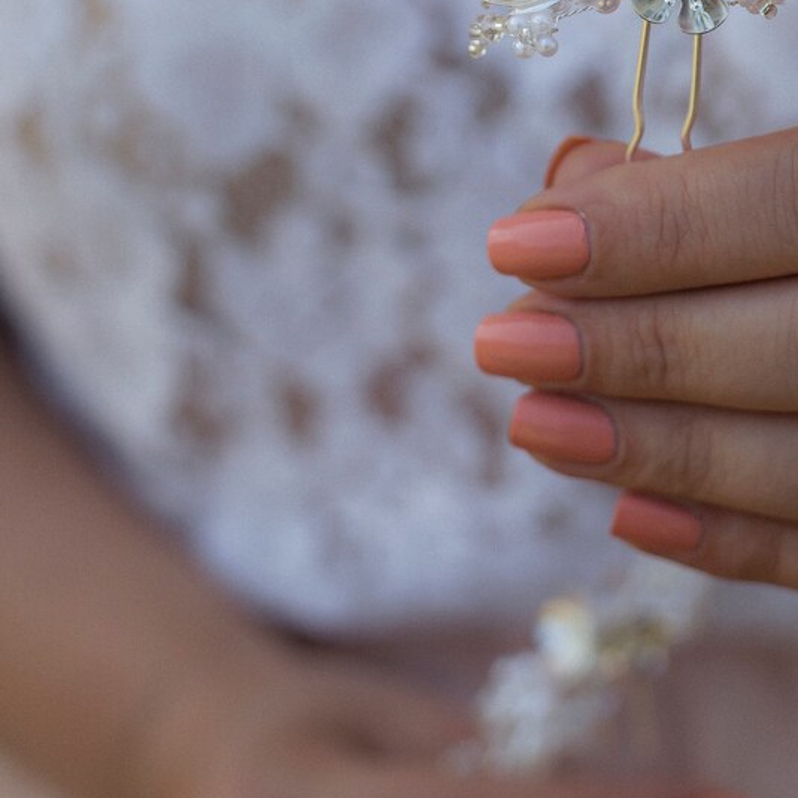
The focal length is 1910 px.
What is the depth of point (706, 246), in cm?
21.2
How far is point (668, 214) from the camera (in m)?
0.212
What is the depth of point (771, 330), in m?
0.216
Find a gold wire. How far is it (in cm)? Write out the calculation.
Location: (639, 93)
Edge pixels: (631, 161), (645, 20)
Size in pixels = √((645 − 631)² + (161 − 20)²) = 142 px
True size ≈ 1.7 cm
Distance from the camera = focal length × true size / size in pixels = 1910 × 1.7 / 142 = 22.9 cm
